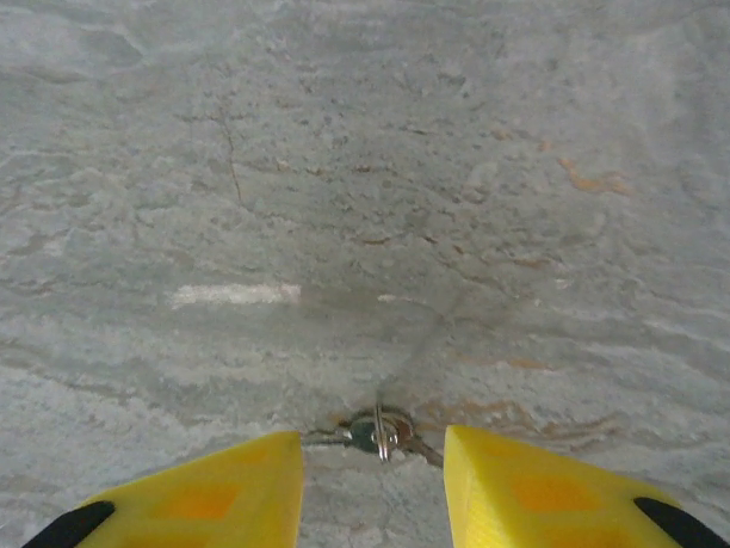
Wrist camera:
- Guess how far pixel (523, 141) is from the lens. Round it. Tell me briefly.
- 4 inches, roughly.
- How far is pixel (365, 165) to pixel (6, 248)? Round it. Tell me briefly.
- 4 inches or so.
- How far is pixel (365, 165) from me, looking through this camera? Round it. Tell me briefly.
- It's about 4 inches away.
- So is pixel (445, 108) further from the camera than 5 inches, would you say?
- Nope
